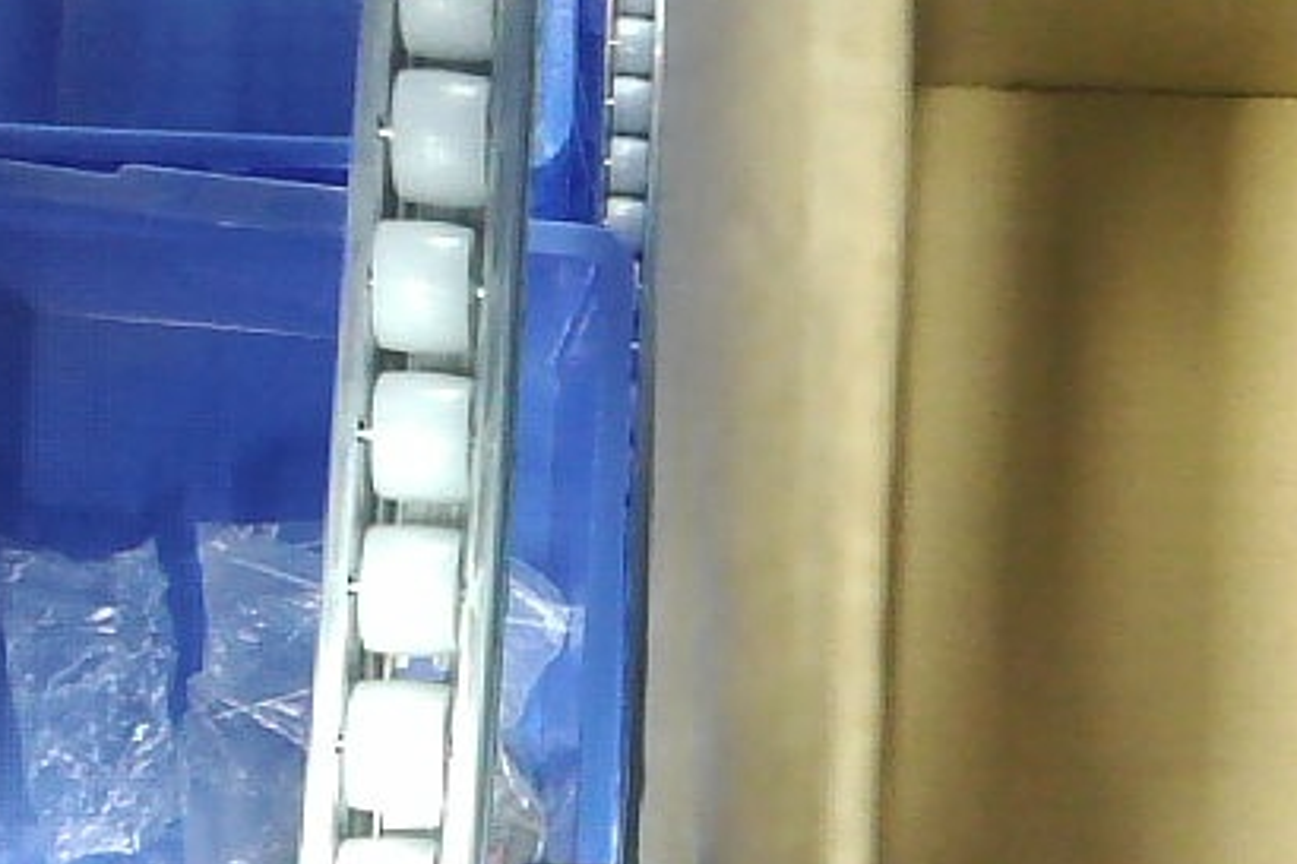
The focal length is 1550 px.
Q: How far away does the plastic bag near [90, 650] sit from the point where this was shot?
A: 86.0 centimetres
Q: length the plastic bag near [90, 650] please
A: 16.5 centimetres
